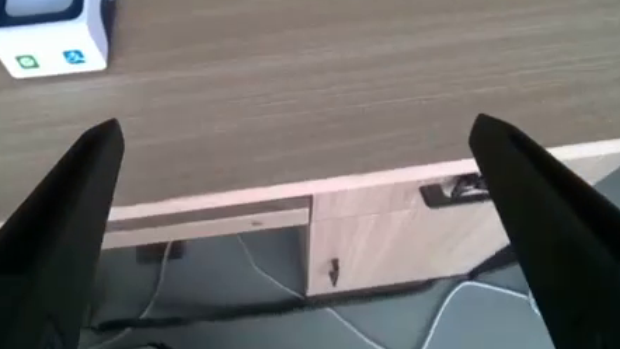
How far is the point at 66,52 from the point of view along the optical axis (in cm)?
37.1

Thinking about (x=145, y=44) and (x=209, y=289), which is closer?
(x=145, y=44)

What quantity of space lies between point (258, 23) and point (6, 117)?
0.780 ft

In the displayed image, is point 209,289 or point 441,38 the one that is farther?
point 209,289

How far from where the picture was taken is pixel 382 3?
0.432m

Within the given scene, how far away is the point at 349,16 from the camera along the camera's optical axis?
42.5 centimetres

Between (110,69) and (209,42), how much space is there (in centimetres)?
9.3

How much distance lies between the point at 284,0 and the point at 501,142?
1.167 feet

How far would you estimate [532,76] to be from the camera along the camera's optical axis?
15.81 inches

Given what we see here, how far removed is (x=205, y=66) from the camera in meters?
0.398

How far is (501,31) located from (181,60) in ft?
0.934

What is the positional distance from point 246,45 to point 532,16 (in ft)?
0.847

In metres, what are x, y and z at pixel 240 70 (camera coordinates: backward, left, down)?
(-0.398, 0.062, -0.092)

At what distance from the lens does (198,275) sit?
1.029 m

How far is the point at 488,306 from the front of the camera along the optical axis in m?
1.048

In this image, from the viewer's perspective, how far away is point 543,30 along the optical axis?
0.424m

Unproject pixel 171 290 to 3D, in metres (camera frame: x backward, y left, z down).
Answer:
(-1.009, 0.310, 0.260)

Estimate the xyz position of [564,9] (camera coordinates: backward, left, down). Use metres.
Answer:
(-0.436, -0.228, -0.150)

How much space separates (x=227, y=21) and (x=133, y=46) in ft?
0.295

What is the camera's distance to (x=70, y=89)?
1.252ft
